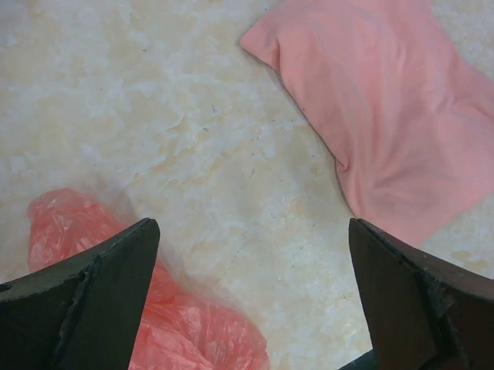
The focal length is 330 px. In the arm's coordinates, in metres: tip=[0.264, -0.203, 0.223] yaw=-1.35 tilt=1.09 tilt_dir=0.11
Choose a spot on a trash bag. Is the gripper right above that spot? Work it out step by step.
Trash bag: at (197, 335)
Spot straight below the gripper: (213, 243)
Offset right in the image ≈ -0.015 m
Offset up in the image ≈ -0.080 m
Image right, in the arm's axes = (cos(yaw), sin(yaw)) = (cos(-1.35), sin(-1.35)) = (0.219, -0.976)
Image up, in the arm's axes = (-sin(yaw), cos(yaw)) = (0.976, 0.219)
Move = offset right · image right + offset up · image up = -0.015 · (0.219, -0.976) + (-0.080) · (0.976, 0.219) = (-0.081, -0.003) m
New position = tip + move = (0.264, -0.203) + (-0.081, -0.003) = (0.183, -0.206) m
Distance to move = √((-0.081)² + (-0.003)²) = 0.081 m
Lined up (within 0.02 m)? 0.081 ≥ 0.02, so no
